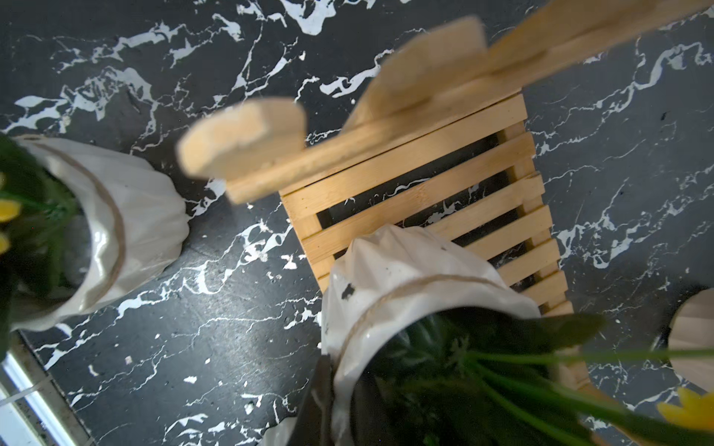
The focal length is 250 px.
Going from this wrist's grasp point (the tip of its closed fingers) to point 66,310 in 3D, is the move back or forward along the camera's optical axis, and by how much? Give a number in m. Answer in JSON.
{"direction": "forward", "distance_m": 0.022}

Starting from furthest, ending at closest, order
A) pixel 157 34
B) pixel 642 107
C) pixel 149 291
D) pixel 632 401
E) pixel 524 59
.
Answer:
1. pixel 632 401
2. pixel 642 107
3. pixel 149 291
4. pixel 157 34
5. pixel 524 59

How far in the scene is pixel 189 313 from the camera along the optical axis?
20.2 centimetres

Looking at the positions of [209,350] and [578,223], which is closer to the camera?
[209,350]

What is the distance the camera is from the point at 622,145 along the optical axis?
24.8 cm

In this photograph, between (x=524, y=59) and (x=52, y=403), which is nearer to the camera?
(x=524, y=59)

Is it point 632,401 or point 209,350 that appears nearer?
point 209,350

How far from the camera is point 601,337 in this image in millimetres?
278

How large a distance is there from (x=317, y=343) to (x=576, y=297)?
274 mm

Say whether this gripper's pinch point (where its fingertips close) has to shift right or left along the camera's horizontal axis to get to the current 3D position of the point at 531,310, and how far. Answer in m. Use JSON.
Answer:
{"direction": "right", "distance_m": 0.062}

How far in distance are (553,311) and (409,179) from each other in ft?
0.610

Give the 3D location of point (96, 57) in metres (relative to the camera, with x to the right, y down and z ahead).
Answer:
(-0.170, -0.108, 0.170)

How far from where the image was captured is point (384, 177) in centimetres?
19.2

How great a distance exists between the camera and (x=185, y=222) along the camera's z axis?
0.189m

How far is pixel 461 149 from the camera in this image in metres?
0.217

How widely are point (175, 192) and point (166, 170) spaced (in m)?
0.019

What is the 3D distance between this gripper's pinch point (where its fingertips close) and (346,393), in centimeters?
2.4

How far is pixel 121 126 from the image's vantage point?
177 millimetres

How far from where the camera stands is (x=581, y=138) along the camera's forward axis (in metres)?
0.239

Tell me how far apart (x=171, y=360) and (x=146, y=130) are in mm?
169

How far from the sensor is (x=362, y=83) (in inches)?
7.86

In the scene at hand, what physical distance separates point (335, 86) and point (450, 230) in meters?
0.143

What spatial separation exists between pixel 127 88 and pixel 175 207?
85 millimetres

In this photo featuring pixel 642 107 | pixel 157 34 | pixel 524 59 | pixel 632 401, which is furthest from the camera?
pixel 632 401

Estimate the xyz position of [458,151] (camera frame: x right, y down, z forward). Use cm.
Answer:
(9.7, -6.0, 21.6)

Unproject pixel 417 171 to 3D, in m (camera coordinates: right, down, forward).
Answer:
(0.061, -0.043, 0.213)

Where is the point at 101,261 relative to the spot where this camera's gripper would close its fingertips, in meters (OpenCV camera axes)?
(-0.115, -0.035, 0.022)
